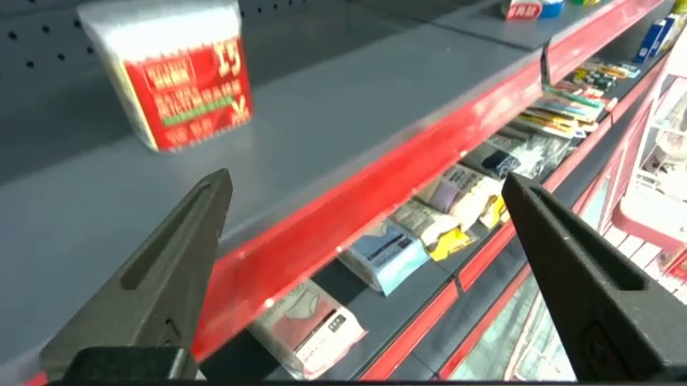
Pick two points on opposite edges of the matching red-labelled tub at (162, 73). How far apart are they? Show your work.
Actual span ≈ 8.4 cm
Edges: (112, 80), (245, 62)
Apparent span = √((245 − 112)² + (80 − 62)²) = 134 px
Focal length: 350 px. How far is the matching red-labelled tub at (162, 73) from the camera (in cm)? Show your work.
Distance from the camera = focal length × actual span ÷ apparent span = 350 × 8.4 ÷ 134 = 21.9 cm
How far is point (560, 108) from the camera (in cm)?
101.9
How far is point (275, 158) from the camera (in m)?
0.24
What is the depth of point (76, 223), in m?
0.21
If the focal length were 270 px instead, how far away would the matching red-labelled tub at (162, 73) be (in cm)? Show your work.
Distance from the camera = focal length × actual span ÷ apparent span = 270 × 8.4 ÷ 134 = 16.9 cm
